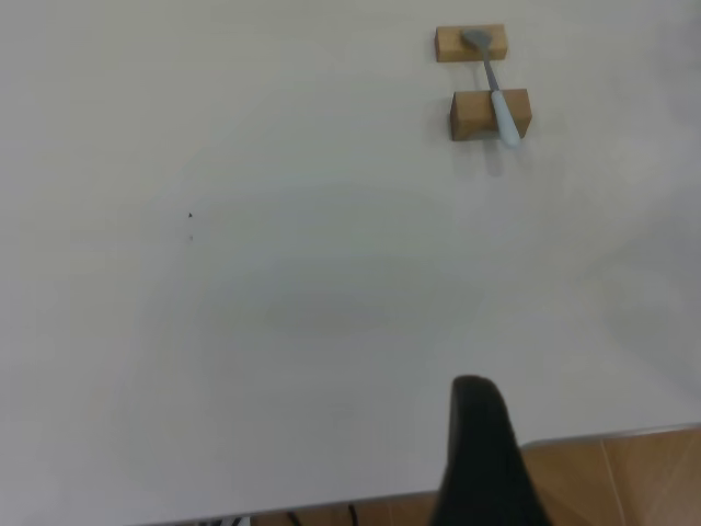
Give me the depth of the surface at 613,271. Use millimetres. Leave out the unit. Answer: 520
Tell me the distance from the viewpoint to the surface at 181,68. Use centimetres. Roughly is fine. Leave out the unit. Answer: 62
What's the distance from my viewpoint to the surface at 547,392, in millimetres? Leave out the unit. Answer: 478
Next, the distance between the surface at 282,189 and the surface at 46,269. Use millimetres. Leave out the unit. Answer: 194
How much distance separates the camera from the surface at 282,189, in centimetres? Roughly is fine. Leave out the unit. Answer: 56
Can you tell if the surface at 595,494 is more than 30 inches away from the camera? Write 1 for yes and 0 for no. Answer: 1
